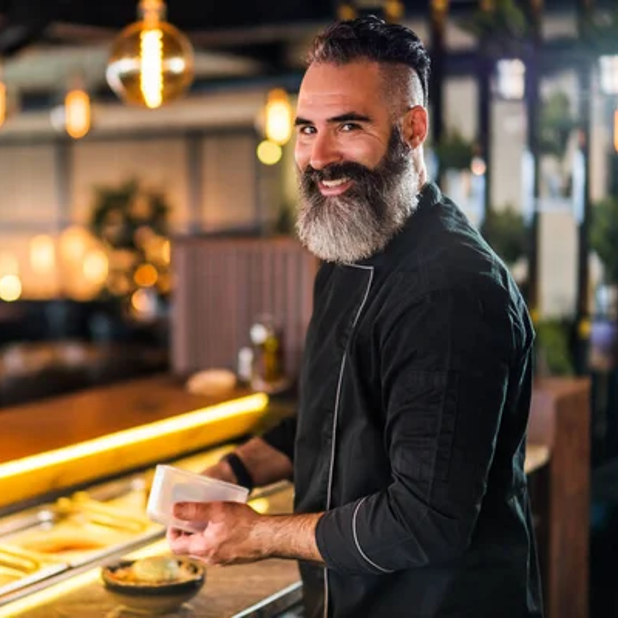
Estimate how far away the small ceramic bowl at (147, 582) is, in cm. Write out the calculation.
Edge pixels: (102, 583), (206, 573)
True size ≈ 22.5 cm
Size in pixels = √((206 − 102)² + (583 − 573)²) = 104 px
Focal length ≈ 1140 px
Depth = focal length × true size ÷ size in pixels = 1140 × 22.5 ÷ 104 = 246.6 cm
